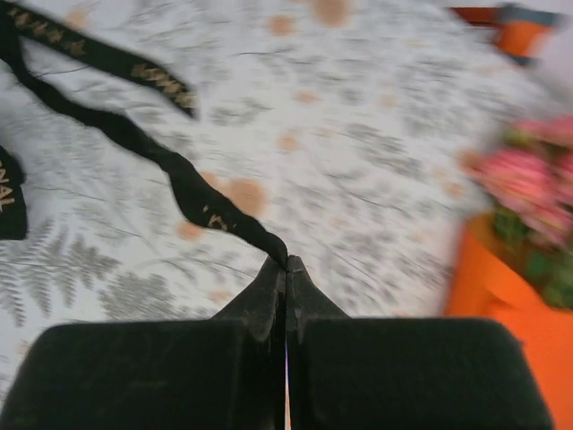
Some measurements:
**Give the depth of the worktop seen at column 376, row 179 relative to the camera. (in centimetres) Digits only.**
36.5

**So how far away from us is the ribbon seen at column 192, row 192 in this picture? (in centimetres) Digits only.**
31.2

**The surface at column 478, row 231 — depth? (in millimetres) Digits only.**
402

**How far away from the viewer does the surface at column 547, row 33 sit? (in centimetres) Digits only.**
36.4

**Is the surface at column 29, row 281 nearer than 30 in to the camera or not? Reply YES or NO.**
YES

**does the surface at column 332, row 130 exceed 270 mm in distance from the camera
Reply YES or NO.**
YES

